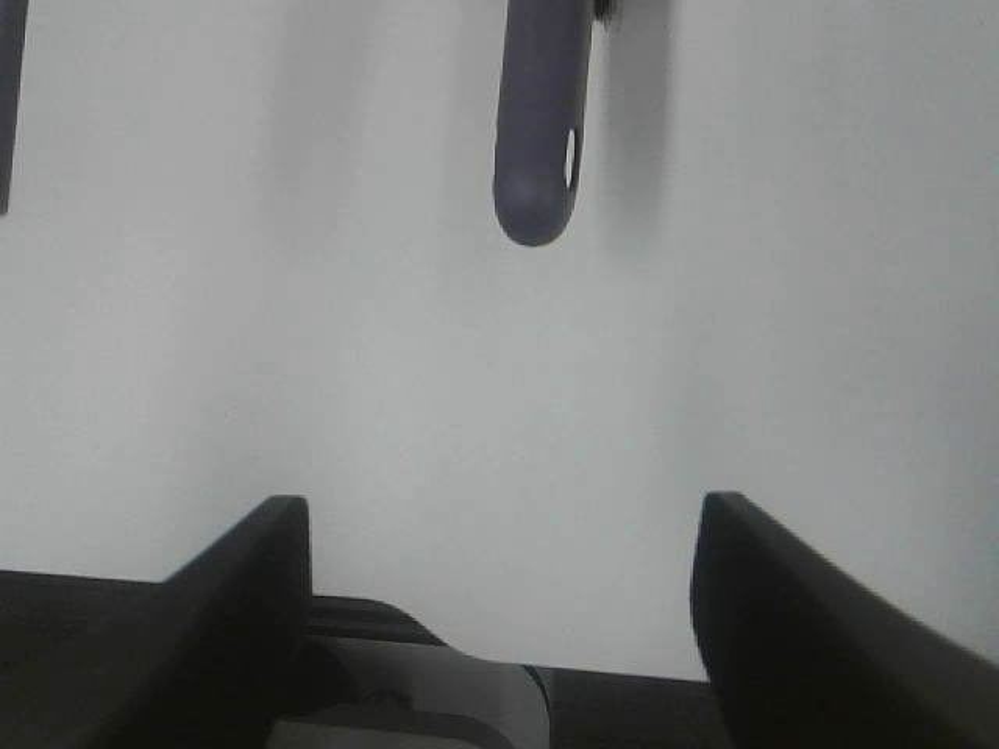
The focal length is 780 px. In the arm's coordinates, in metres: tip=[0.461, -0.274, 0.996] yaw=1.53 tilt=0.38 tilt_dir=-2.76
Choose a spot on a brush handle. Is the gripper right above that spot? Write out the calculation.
Brush handle: at (547, 55)
Going straight down, the gripper lands at: (572, 400)
Error right in the image ≈ -0.004 m
Error up in the image ≈ 0.126 m
Image right, in the arm's axes = (cos(yaw), sin(yaw)) = (cos(1.53), sin(1.53)) = (0.041, 0.999)
Image up, in the arm's axes = (-sin(yaw), cos(yaw)) = (-0.999, 0.041)
Move = error right × image right + error up × image up = -0.004 × (0.041, 0.999) + 0.126 × (-0.999, 0.041) = (-0.126, 0.001) m
Goal = tip + move = (0.461, -0.274) + (-0.126, 0.001) = (0.335, -0.273) m
Length of the move = √((-0.126)² + 0.001²) = 0.126 m
Lined up (within 0.02 m)? 0.126 ≥ 0.02, so no
